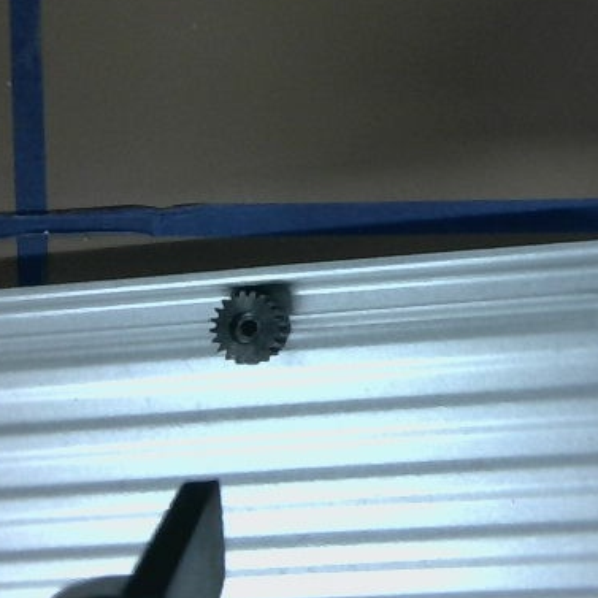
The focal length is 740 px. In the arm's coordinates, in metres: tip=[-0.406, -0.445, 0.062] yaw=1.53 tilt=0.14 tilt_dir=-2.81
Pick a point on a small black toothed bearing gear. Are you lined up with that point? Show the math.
Small black toothed bearing gear: pixel (251, 329)
Going straight down, the gripper lands at: (437, 424)
Gap right in the image ≈ -0.054 m
Gap up in the image ≈ 0.031 m
Image right, in the arm's axes = (cos(yaw), sin(yaw)) = (cos(1.53), sin(1.53)) = (0.041, 0.999)
Image up, in the arm's axes = (-sin(yaw), cos(yaw)) = (-0.999, 0.041)
Move = gap right × image right + gap up × image up = -0.054 × (0.041, 0.999) + 0.031 × (-0.999, 0.041) = (-0.033, -0.053) m
New position = tip + move = (-0.406, -0.445) + (-0.033, -0.053) = (-0.439, -0.498) m
Distance to move = √((-0.033)² + (-0.053)²) = 0.062 m
Lined up (within 0.02 m)? 0.062 ≥ 0.02, so no
